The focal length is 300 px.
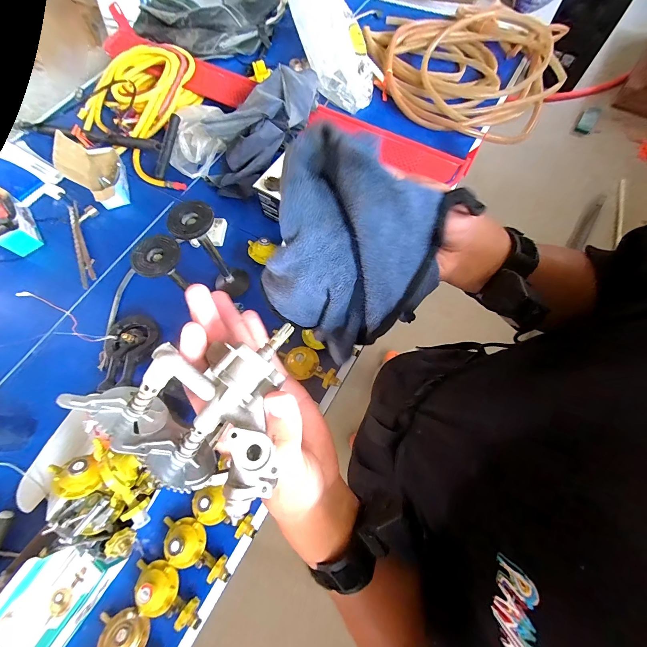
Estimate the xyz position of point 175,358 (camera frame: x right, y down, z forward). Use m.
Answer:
(-0.086, 0.020, 0.177)

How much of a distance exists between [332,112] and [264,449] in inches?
48.38

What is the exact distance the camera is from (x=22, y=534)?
67.5cm

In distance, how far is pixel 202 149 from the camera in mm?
1029

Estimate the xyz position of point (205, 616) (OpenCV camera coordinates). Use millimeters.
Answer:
(-227, 565, 586)

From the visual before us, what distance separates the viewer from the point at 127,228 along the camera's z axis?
1.008 metres

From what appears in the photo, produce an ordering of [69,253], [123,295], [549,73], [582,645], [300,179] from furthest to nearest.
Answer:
[549,73]
[69,253]
[123,295]
[582,645]
[300,179]

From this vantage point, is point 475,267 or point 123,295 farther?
point 123,295

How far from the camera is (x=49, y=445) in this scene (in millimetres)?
710

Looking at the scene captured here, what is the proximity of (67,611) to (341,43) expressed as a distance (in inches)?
66.22

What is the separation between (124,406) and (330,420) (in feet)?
4.200

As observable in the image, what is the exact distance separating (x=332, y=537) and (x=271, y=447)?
0.423 ft

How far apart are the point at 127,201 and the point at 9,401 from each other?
0.676 metres

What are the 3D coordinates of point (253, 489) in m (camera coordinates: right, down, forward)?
(-0.038, 0.088, 0.162)

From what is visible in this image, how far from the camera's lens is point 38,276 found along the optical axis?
951 mm

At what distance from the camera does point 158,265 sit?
0.586 meters

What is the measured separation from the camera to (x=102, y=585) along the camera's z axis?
58.4 centimetres

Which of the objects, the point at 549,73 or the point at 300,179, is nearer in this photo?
the point at 300,179

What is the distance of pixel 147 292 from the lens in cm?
90.0

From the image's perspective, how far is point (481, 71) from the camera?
1.147 m

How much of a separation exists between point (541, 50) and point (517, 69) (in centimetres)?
9.7

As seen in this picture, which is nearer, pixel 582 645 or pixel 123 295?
pixel 582 645

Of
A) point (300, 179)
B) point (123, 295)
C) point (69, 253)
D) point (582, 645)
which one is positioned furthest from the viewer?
point (69, 253)
